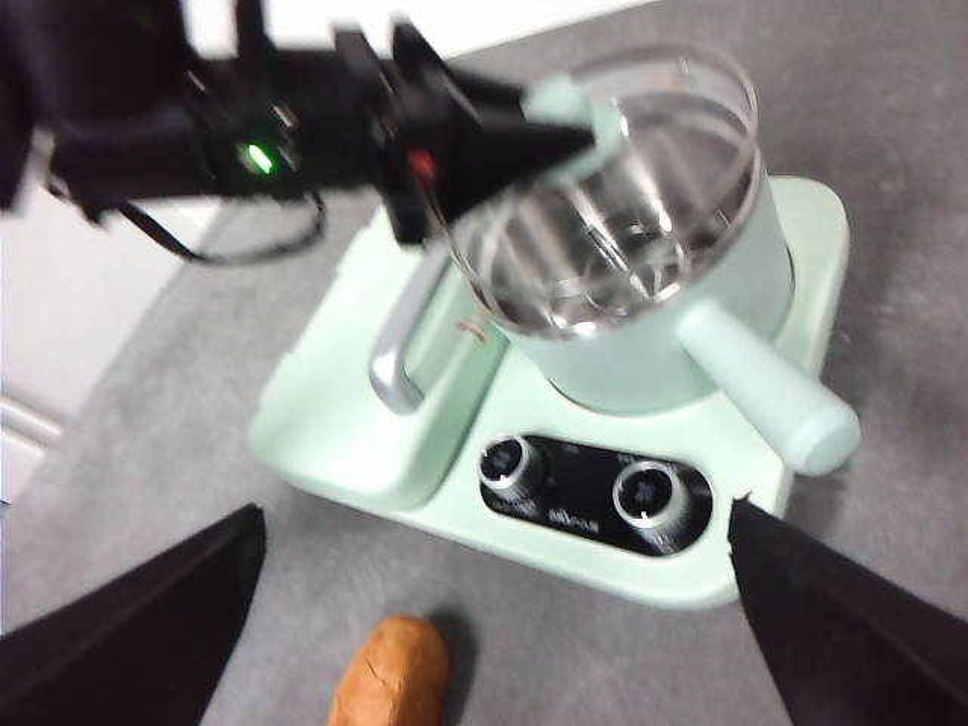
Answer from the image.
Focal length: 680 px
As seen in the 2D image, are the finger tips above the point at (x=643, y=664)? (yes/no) Yes.
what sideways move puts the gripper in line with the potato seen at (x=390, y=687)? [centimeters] Left 5.7cm.
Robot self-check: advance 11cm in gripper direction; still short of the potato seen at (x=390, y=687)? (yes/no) Yes.
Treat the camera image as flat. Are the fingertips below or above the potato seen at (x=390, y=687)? Above.
